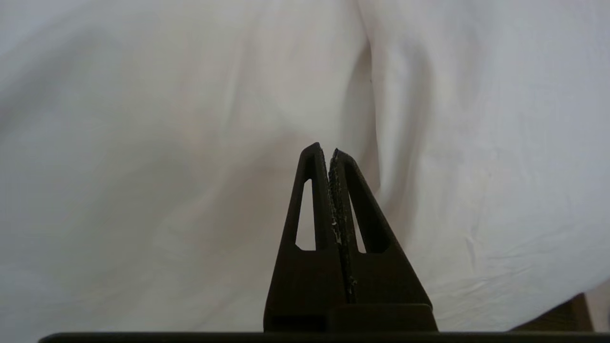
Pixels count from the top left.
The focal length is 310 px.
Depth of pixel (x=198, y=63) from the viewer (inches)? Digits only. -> 5.5
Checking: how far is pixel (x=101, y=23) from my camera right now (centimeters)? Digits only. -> 12.1
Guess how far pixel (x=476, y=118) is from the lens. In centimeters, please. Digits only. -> 17.6
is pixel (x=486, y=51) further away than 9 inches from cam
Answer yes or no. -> No.
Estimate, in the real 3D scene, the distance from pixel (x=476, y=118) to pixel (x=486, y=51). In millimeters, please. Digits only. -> 39
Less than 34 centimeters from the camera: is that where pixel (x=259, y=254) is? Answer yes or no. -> Yes.
